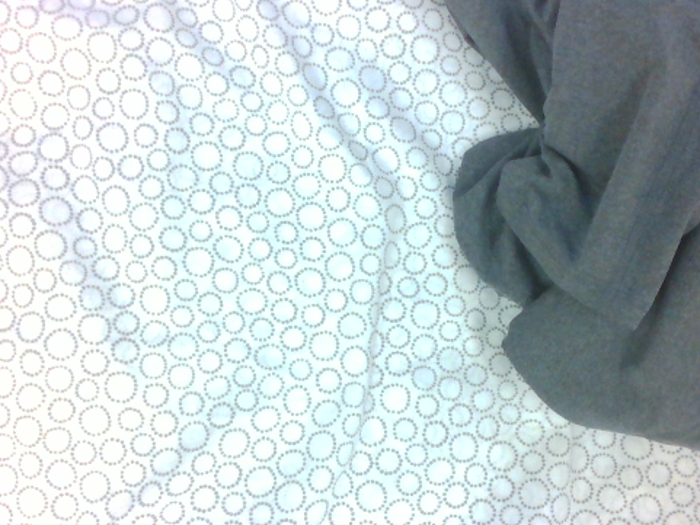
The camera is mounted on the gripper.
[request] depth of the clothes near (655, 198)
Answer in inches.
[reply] ~17.8 inches
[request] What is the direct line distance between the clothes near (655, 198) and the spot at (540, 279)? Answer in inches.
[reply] ~3.1 inches
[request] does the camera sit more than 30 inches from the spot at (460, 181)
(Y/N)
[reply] N
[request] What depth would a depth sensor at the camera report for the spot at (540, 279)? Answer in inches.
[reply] ~19.5 inches
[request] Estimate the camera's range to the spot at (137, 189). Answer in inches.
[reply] ~19.9 inches
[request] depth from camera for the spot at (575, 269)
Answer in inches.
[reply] ~18.2 inches
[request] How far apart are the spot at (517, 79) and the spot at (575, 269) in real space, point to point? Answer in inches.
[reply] ~4.7 inches
